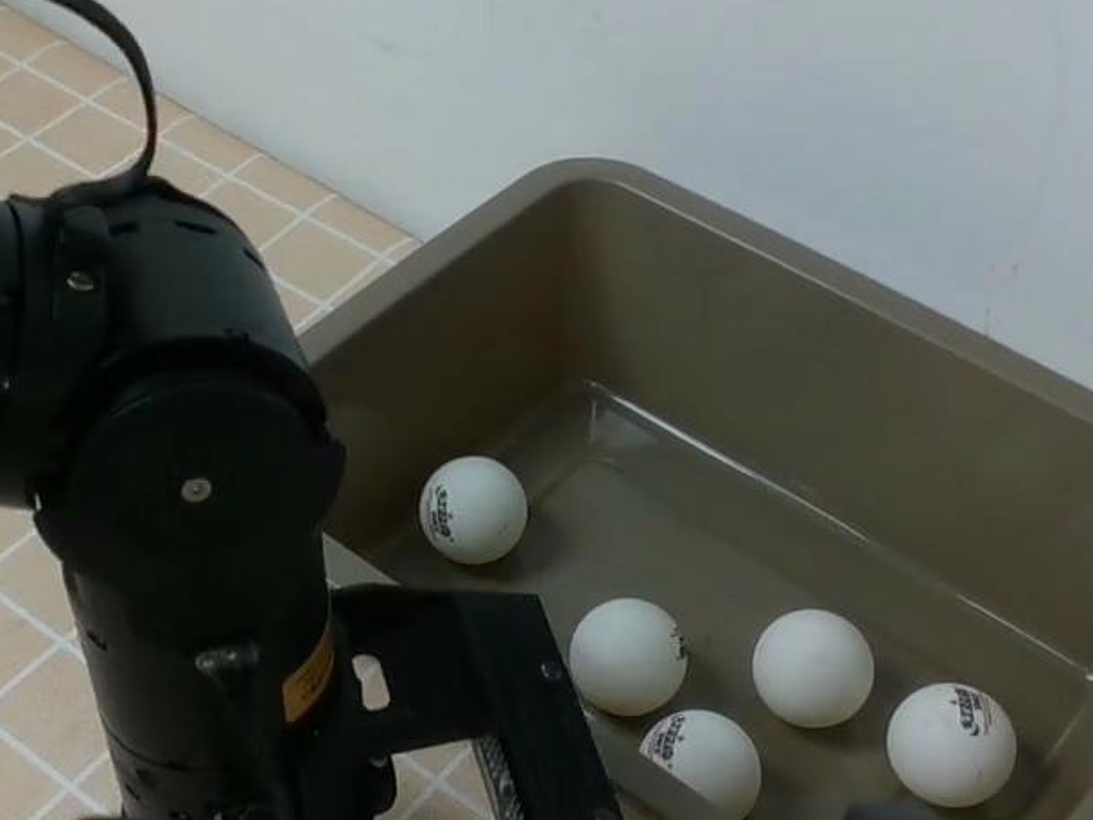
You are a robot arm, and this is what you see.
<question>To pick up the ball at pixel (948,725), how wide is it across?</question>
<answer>roughly 4.0 cm</answer>
